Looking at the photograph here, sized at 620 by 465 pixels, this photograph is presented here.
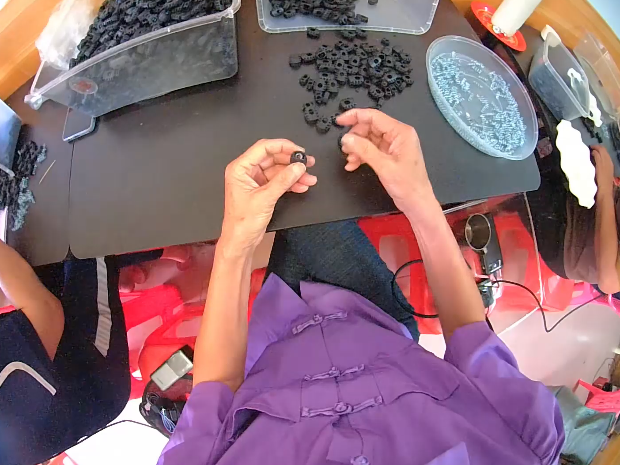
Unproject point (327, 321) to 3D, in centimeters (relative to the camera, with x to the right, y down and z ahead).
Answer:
(3.0, 13.9, 40.8)

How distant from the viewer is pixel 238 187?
251mm

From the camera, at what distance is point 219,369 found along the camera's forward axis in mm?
296

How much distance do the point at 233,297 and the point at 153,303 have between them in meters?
0.810

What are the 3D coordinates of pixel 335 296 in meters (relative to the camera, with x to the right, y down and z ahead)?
(0.042, 0.102, 0.426)

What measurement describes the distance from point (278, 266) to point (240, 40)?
0.396 meters

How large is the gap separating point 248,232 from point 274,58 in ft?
0.931

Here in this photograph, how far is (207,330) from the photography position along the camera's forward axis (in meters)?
0.286

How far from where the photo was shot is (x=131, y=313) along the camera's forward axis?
2.600 feet

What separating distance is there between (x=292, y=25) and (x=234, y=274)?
0.391m

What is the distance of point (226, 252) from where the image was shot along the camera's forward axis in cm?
26.4

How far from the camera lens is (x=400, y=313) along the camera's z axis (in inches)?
17.35

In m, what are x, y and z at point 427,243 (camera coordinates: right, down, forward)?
(0.132, 0.013, 0.285)

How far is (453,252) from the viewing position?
0.914ft

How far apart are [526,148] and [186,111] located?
562 millimetres

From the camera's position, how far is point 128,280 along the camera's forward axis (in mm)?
923

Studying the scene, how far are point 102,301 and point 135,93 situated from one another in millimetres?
488

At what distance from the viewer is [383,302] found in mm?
433
